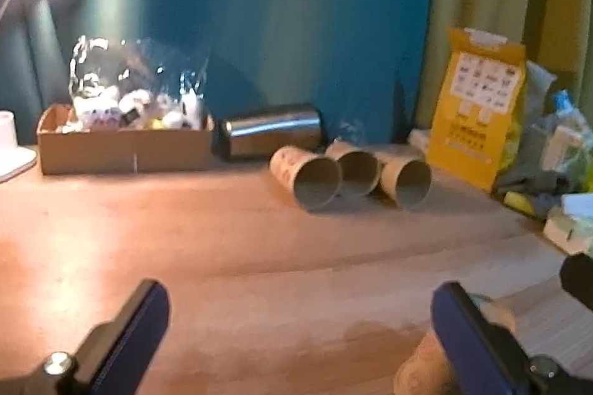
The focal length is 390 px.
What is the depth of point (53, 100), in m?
0.519
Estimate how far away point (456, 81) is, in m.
0.631
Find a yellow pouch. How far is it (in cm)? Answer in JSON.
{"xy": [475, 124], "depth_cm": 61.0}
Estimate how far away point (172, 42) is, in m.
0.565
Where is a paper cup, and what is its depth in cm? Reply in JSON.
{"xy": [311, 178], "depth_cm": 52.7}
